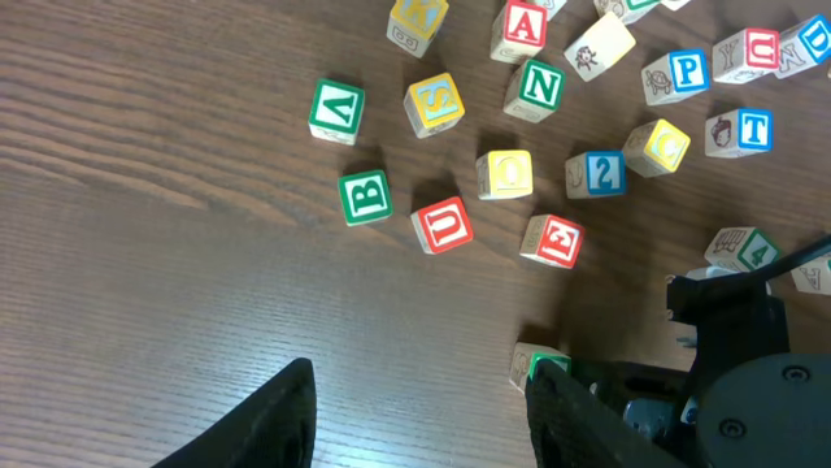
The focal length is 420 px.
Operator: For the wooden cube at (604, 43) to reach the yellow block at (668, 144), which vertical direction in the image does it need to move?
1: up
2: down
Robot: 2: down
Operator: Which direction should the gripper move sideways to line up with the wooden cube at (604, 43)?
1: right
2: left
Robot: 1: right
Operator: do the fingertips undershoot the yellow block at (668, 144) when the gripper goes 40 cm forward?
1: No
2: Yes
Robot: 1: No
